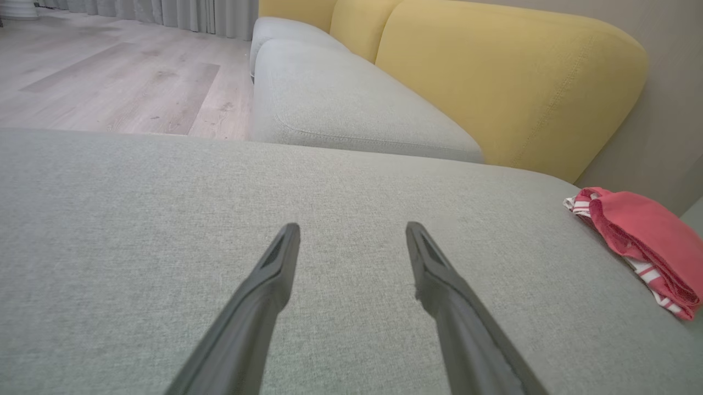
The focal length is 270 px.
> Can you tell how far pixel x=142, y=312 is from the camera, in meters?
around 0.145 metres
> How far does pixel x=245, y=171 lie from the point of view of this shot, in meters?
around 0.278 metres
> Along the viewing direction, how far away is pixel x=351, y=113, in meters?
around 0.591 metres
> From the camera's point of view, is pixel x=620, y=184 more than 0.4 metres away?
yes
> Tell me the distance between pixel x=245, y=171 and pixel x=524, y=116. Measure in meters.
around 0.683 metres
> distance camera pixel x=639, y=206
Measure in meters.
around 0.331 metres
> For pixel x=524, y=116 and pixel x=523, y=199, whose distance to the camera is larger?
pixel x=524, y=116
